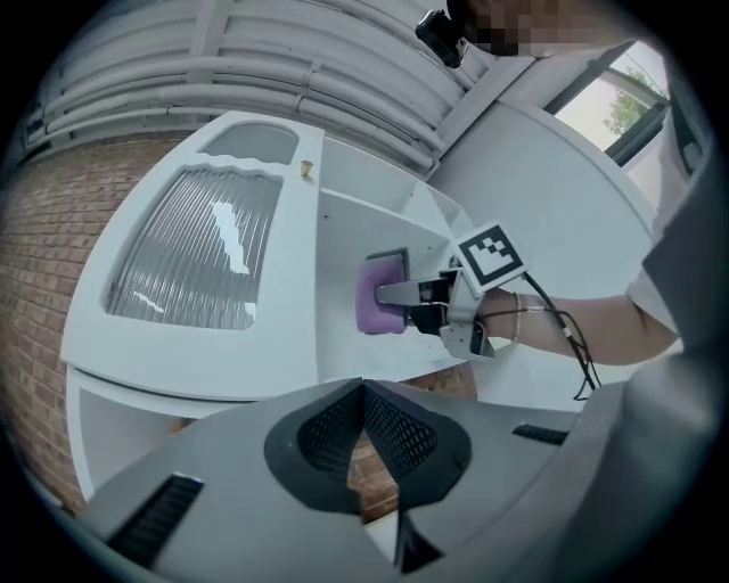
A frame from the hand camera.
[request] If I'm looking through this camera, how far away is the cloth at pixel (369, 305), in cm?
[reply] 24.1 cm
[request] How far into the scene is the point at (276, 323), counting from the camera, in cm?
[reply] 15.0 cm
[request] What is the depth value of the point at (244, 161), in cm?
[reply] 21.3 cm
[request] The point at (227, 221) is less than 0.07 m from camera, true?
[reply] no
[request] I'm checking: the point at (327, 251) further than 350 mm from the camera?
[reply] yes
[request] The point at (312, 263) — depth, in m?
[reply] 0.194 m
